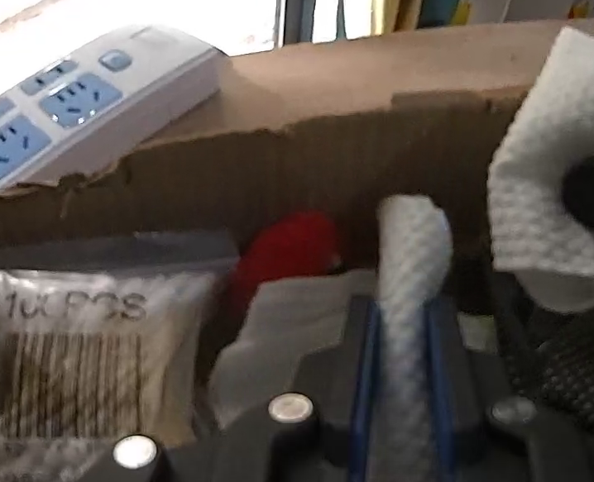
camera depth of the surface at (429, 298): 11.6 centimetres
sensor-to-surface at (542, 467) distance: 6.3 centimetres
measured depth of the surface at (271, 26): 121.8 centimetres
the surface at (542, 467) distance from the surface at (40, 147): 21.4 centimetres
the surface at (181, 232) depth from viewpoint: 15.2 centimetres
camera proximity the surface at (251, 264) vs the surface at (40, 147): the surface at (251, 264)
